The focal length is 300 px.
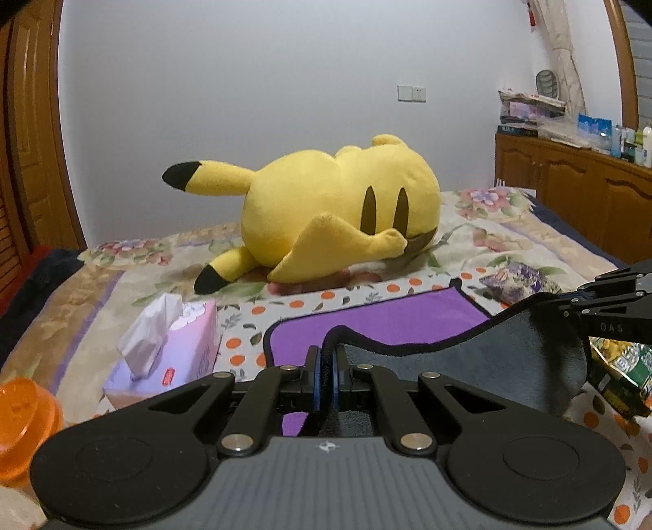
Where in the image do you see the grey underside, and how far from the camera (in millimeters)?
[509,359], 206 millimeters

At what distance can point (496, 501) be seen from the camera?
0.120 feet

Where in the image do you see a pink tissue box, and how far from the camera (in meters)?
(175, 359), 0.252 meters

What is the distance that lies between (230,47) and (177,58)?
0.272 metres

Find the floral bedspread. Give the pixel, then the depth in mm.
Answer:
(489, 241), 628 mm

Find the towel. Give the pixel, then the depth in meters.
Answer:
(367, 322), 0.378 meters

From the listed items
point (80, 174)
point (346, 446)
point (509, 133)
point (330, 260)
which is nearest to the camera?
point (346, 446)

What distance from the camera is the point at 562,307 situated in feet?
0.672

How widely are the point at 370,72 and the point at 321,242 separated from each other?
1.346 m

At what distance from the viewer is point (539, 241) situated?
0.610 meters

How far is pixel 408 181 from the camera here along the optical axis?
1.641 ft

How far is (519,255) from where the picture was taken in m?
0.538

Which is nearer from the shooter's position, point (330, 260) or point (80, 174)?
point (330, 260)

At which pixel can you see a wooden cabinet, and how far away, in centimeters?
(571, 192), 106.4 centimeters

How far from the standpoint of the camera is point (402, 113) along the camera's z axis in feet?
4.625

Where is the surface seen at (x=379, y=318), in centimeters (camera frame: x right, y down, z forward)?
(6.6, 4.6, 38.4)

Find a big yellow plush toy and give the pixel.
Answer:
(338, 212)

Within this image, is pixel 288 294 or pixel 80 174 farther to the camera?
pixel 80 174

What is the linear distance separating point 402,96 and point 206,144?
3.435ft

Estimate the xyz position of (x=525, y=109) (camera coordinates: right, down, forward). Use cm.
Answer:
(111.3, -97.9, 123.7)

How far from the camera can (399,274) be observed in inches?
21.15

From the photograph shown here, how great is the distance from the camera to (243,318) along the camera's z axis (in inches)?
16.17

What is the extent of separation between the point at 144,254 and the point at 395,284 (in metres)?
0.610
